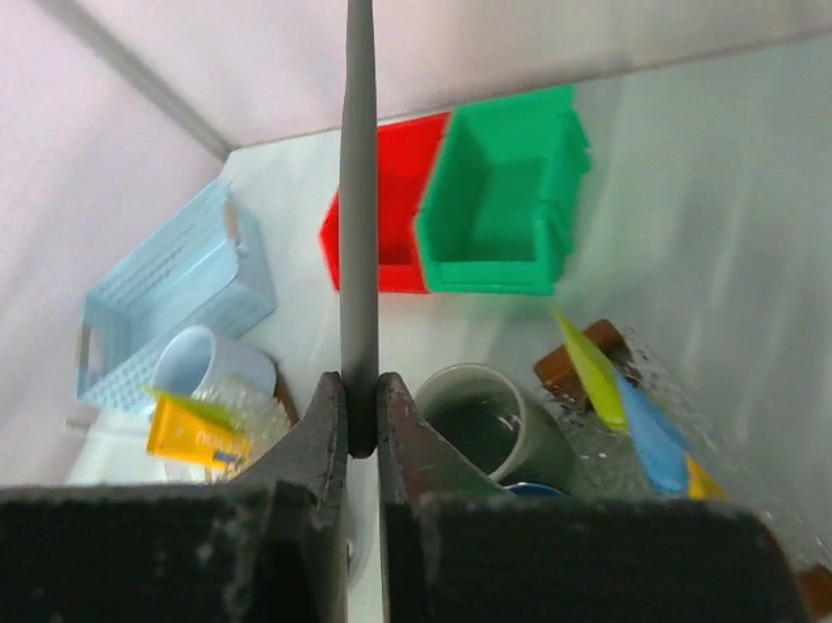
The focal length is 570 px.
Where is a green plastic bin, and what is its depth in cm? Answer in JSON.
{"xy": [495, 219], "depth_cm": 55.7}
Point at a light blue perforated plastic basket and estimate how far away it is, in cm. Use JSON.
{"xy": [189, 281], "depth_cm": 84.6}
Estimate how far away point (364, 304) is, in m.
0.128
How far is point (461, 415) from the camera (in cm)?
44.9
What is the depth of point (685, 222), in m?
0.446
